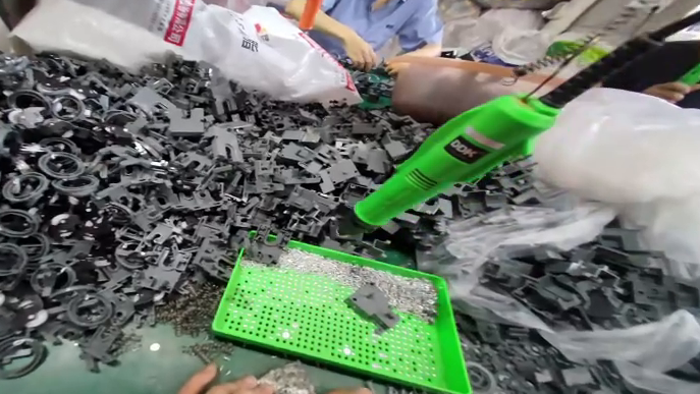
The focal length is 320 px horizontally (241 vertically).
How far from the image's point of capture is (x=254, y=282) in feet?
1.202

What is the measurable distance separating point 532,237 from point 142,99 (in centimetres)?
53.1

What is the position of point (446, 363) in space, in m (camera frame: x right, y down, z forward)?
(0.087, 0.221, 0.393)

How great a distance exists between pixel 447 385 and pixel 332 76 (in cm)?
65.5

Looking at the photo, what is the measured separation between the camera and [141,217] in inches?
11.63

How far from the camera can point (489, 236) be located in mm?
472

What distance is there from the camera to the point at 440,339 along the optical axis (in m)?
0.414

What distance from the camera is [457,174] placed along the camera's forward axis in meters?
0.232

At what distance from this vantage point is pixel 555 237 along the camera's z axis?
1.538 feet

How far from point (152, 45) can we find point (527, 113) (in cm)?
51.5

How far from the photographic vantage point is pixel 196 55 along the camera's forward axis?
0.454 metres

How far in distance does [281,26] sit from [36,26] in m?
0.517

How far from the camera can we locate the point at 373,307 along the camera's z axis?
0.384m

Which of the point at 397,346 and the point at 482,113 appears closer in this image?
the point at 482,113

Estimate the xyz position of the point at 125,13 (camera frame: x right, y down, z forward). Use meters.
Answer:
(-0.323, -0.364, 0.379)

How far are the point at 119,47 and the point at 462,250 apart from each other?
0.606 meters

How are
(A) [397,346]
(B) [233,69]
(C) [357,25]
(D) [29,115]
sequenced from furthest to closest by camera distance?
1. (C) [357,25]
2. (B) [233,69]
3. (A) [397,346]
4. (D) [29,115]

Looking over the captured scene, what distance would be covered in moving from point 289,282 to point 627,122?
48.7 centimetres

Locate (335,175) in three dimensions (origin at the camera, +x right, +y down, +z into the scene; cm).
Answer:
(-2.1, -3.6, 43.3)

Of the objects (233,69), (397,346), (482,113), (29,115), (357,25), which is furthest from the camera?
(357,25)

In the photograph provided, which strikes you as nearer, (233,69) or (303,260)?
(303,260)

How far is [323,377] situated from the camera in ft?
1.108
